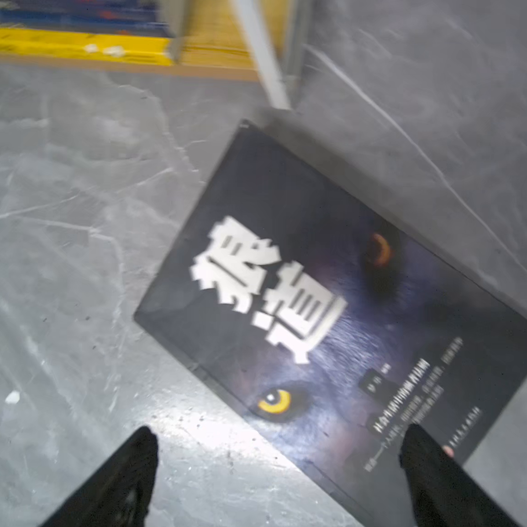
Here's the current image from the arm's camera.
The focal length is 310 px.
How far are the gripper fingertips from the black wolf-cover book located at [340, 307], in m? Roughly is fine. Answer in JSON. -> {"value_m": 0.10}
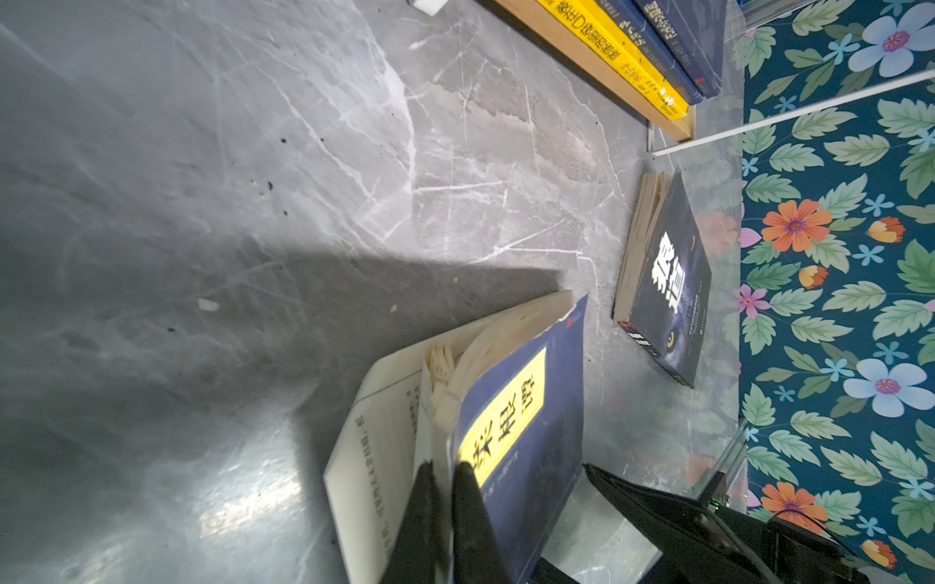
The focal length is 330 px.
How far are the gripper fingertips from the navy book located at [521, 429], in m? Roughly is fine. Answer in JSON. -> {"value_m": 0.06}
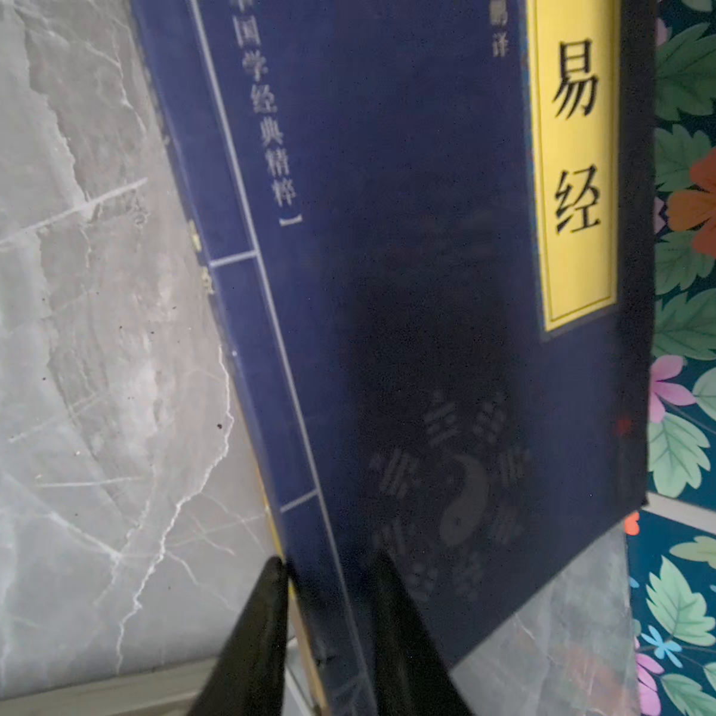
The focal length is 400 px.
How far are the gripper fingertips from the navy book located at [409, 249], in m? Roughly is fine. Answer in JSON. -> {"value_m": 0.08}
